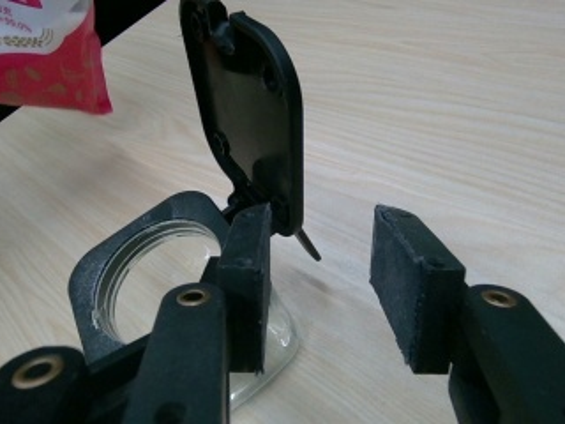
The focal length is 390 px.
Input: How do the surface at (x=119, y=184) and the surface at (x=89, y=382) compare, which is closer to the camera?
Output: The surface at (x=89, y=382).
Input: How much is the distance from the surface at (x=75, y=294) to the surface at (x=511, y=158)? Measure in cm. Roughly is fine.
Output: About 26 centimetres.
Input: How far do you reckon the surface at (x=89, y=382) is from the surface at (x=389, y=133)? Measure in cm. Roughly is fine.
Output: About 27 centimetres.
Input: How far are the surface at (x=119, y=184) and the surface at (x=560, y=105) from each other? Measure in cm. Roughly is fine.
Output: About 35 centimetres.
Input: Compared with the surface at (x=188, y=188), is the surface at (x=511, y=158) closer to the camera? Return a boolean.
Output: True
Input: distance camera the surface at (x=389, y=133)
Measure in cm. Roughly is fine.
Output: About 29 centimetres.
